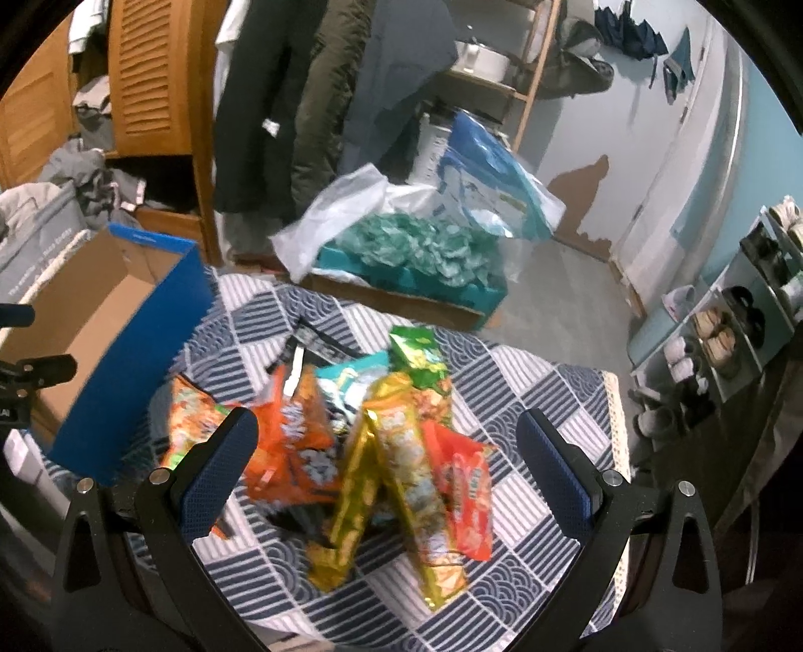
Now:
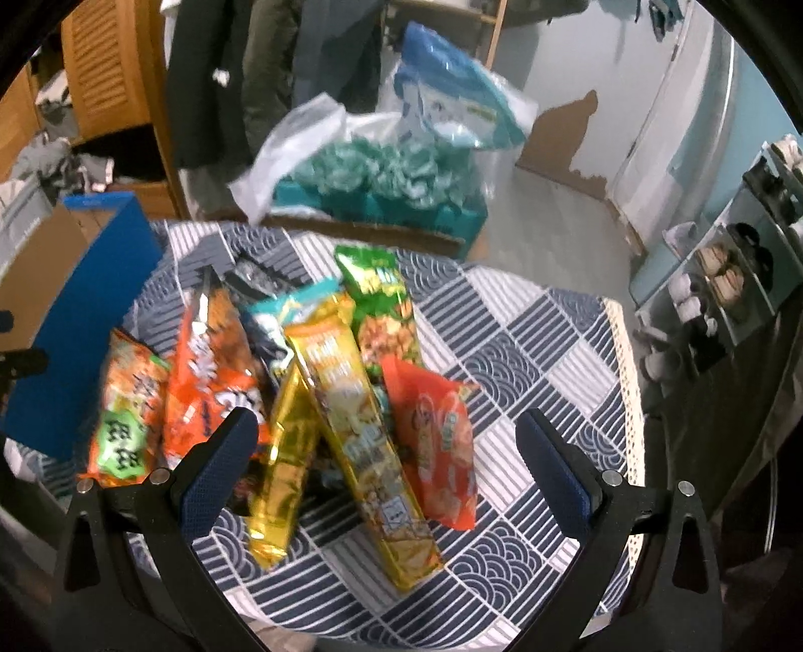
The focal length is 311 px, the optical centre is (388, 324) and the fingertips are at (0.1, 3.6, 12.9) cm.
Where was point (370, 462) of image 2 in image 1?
[423, 506]
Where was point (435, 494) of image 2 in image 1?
[463, 532]
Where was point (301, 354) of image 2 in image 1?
[376, 423]
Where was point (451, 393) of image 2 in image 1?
[477, 453]
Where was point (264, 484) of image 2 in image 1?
[336, 524]
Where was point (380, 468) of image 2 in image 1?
[430, 510]
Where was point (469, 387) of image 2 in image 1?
[490, 448]
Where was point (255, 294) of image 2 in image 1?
[316, 360]
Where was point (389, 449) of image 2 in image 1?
[436, 496]
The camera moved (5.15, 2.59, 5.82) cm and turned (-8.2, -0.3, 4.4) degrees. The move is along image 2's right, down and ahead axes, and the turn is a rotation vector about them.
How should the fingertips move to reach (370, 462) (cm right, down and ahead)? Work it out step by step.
Same point in image 1: (423, 506)
Lens distortion: too large to triangulate
Depth ~ 18.5 cm
Right of the camera ~ -1.2 cm
Down from the camera ~ 8.9 cm
Offset = (right, down, depth) - fingertips = (-1.2, 8.9, 18.5) - (0.1, 3.6, 12.9) = (-1.3, 5.3, 5.6) cm
If I closed now, would that point be between the fingertips? no
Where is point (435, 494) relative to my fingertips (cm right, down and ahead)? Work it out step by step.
Same point in image 1: (463, 532)
Lens distortion: too large to triangulate
Depth ~ 21.0 cm
Right of the camera ~ 3.6 cm
Down from the camera ~ 13.0 cm
Offset = (right, down, depth) - fingertips = (3.6, 13.0, 21.0) - (0.1, 3.6, 12.9) = (3.5, 9.4, 8.1) cm
If I closed now, would that point be between the fingertips? no
